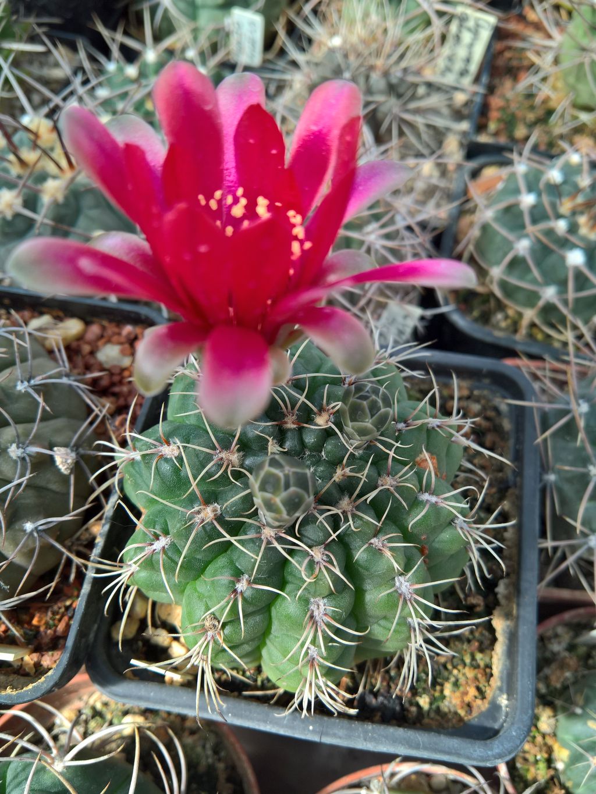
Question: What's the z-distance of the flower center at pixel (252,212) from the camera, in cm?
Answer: 11.1

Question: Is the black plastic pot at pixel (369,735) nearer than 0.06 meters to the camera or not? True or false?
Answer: False.

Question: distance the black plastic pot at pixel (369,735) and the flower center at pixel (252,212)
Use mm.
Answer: 94

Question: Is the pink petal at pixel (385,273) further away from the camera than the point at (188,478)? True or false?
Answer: False.

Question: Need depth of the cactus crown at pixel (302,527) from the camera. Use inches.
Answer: 4.8

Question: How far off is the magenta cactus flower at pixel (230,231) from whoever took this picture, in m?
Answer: 0.108

